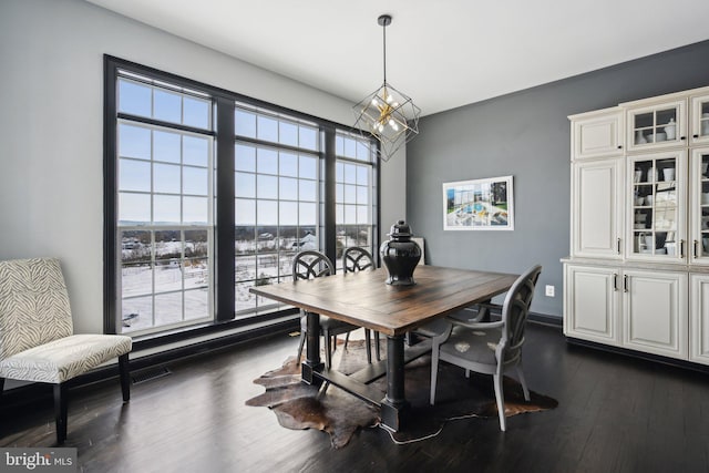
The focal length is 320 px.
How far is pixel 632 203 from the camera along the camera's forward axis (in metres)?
3.13

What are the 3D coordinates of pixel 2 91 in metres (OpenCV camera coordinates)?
(-2.39, -0.99, 2.20)

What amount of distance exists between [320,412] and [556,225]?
3557 millimetres

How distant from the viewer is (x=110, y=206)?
2.64 meters

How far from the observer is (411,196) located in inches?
218

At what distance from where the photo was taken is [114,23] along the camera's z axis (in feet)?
8.73

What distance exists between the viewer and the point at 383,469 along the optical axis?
5.48ft

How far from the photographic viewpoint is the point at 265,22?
2809mm

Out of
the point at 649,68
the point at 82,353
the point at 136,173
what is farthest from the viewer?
the point at 649,68

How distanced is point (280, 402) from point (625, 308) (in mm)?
3227

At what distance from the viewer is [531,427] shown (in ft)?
6.56

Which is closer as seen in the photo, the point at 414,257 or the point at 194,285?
the point at 414,257

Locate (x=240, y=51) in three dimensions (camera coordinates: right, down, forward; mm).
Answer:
(-1152, -1876, 3291)

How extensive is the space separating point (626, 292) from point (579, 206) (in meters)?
0.94

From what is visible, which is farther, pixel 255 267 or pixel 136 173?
pixel 255 267

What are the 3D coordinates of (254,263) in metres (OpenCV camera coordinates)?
(-1.15, 0.30, 3.71)

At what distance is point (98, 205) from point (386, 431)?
107 inches

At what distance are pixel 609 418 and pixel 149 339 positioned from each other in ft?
11.6

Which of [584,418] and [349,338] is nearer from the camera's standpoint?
[584,418]

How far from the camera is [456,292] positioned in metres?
2.29

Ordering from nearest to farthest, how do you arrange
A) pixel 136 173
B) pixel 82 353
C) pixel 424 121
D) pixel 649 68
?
pixel 82 353
pixel 136 173
pixel 649 68
pixel 424 121

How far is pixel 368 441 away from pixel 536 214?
3.56 m

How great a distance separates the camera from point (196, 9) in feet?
8.63
